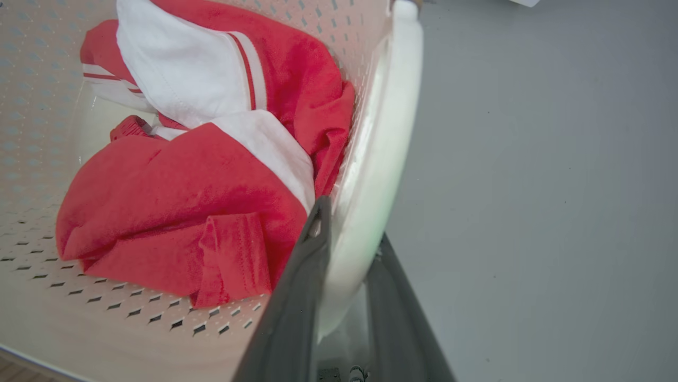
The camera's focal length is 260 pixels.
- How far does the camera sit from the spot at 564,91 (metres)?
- 0.365 metres
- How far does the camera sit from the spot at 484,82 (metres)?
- 0.359 metres
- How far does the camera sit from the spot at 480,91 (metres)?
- 0.359 metres
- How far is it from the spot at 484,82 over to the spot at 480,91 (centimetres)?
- 1.5 centimetres
